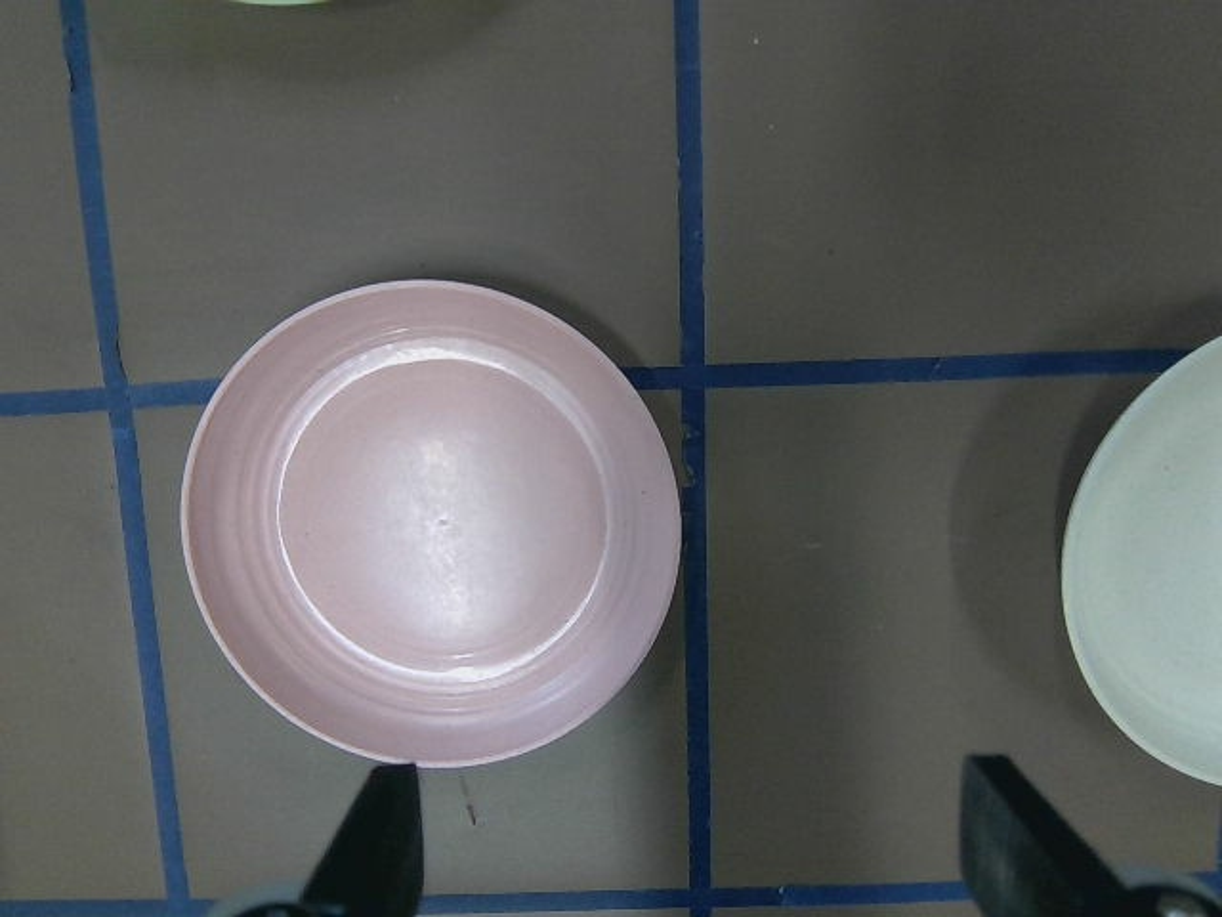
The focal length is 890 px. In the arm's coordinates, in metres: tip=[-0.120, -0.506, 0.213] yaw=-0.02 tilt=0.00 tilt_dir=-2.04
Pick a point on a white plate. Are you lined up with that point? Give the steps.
White plate: pixel (1142, 533)
Going straight down, the gripper lands at: (650, 534)
Gap right in the image ≈ 0.208 m
Gap up in the image ≈ -0.004 m
Image right, in the arm's axes = (cos(yaw), sin(yaw)) = (cos(-0.02), sin(-0.02)) = (1.000, -0.020)
Image up, in the arm's axes = (-sin(yaw), cos(yaw)) = (0.020, 1.000)
Move = gap right × image right + gap up × image up = 0.208 × (1.000, -0.020) + (-0.004) × (0.020, 1.000) = (0.208, -0.008) m
Target = tip + move = (-0.120, -0.506) + (0.208, -0.008) = (0.088, -0.514) m
Length of the move = √(0.208² + (-0.008)²) = 0.208 m
Lined up (within 0.02 m)? 0.208 ≥ 0.02, so no
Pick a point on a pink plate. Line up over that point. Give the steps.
Pink plate: pixel (430, 501)
Going straight down, the gripper lands at: (650, 534)
Gap right in the image ≈ -0.093 m
Gap up in the image ≈ 0.016 m
Image right, in the arm's axes = (cos(yaw), sin(yaw)) = (cos(-0.02), sin(-0.02)) = (1.000, -0.020)
Image up, in the arm's axes = (-sin(yaw), cos(yaw)) = (0.020, 1.000)
Move = gap right × image right + gap up × image up = -0.093 × (1.000, -0.020) + 0.016 × (0.020, 1.000) = (-0.093, 0.018) m
Target = tip + move = (-0.120, -0.506) + (-0.093, 0.018) = (-0.213, -0.488) m
Length of the move = √((-0.093)² + 0.018²) = 0.095 m
Lined up already (within 0.02 m)? 0.095 ≥ 0.02, so no
